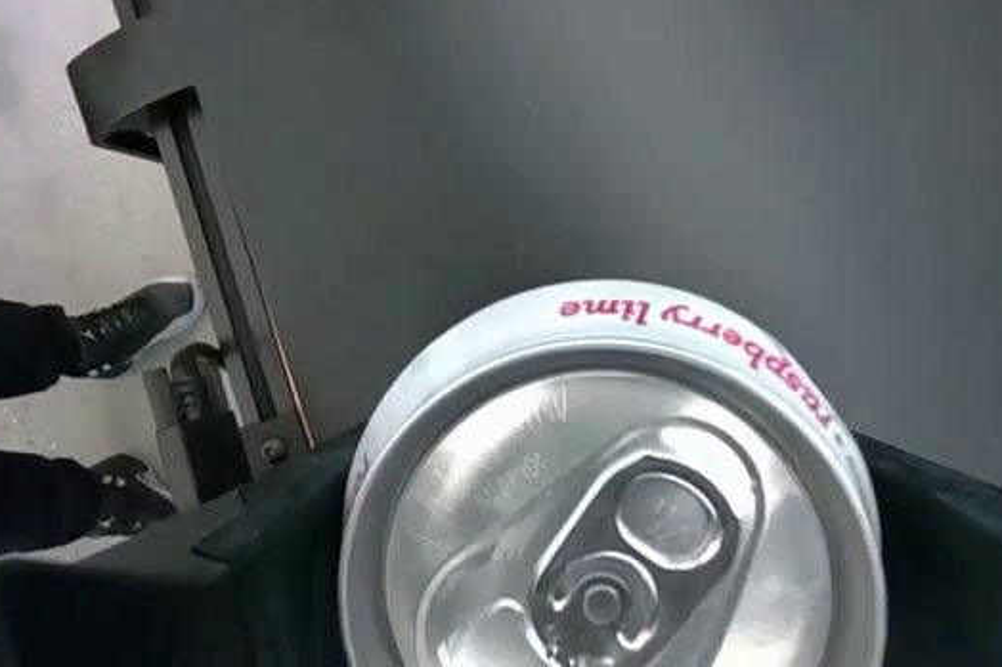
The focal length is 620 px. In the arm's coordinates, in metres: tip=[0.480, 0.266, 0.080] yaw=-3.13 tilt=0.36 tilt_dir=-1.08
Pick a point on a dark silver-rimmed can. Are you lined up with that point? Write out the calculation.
Dark silver-rimmed can: pixel (612, 515)
Going straight down, the gripper lands at: (600, 433)
Gap right in the picture: about 0.004 m
Gap up in the picture: about -0.001 m
Picture right, in the arm's axes = (cos(yaw), sin(yaw)) = (cos(-3.13), sin(-3.13)) = (-1.000, -0.012)
Picture up, in the arm's axes = (-sin(yaw), cos(yaw)) = (0.012, -1.000)
Move = gap right * picture right + gap up * picture up = 0.004 * (-1.000, -0.012) + (-0.001) * (0.012, -1.000) = (-0.004, 0.001) m
Target = tip + move = (0.480, 0.266) + (-0.004, 0.001) = (0.476, 0.267) m
Distance to move = sqrt((-0.004)^2 + 0.001^2) = 0.004 m
Lined up (within 0.02 m)? 0.004 < 0.02, so yes
